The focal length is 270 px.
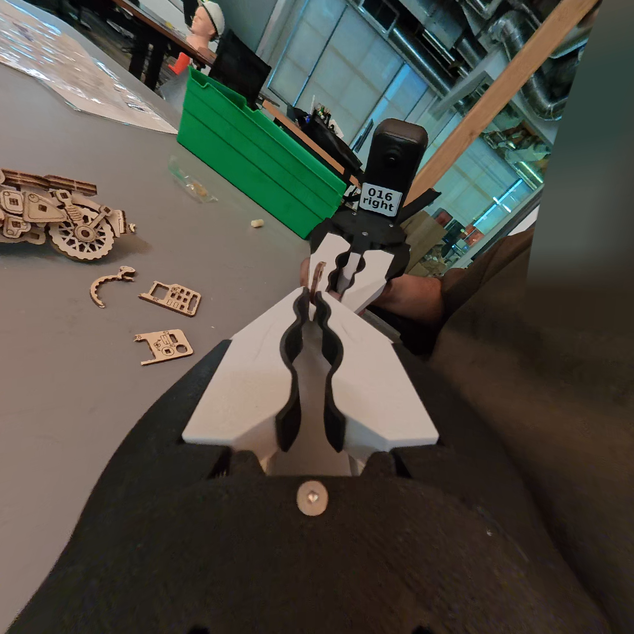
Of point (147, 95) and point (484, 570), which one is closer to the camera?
point (484, 570)

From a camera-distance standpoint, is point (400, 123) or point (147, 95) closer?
point (400, 123)

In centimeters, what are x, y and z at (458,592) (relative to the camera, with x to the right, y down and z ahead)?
(2.1, 4.1, 4.0)

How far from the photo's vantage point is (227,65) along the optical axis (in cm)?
243.6

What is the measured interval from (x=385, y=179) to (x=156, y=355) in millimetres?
234

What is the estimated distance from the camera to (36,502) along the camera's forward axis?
100mm

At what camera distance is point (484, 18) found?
292.5 cm

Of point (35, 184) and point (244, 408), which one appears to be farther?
point (35, 184)

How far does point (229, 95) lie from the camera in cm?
51.0

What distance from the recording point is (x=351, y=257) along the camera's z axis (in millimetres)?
259

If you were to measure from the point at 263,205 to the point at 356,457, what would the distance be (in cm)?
47.0

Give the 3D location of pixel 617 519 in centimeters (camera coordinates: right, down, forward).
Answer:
(14.6, 9.8, 12.9)

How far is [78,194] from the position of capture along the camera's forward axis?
0.172 metres

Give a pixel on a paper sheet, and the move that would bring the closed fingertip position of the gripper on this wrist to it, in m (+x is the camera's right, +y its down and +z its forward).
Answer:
(69, 68), offset (-0.355, -0.341, 0.228)

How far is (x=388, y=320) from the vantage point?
45.1 centimetres

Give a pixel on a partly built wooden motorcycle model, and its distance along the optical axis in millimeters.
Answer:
[51, 219], 155 millimeters

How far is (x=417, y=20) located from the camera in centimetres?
406.3

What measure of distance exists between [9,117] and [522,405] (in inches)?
19.29

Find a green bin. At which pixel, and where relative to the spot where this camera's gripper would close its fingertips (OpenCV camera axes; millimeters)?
(253,158), offset (-102, -241, 276)

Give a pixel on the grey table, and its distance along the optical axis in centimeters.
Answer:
(103, 428), 12.6 centimeters

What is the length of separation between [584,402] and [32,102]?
21.45 inches
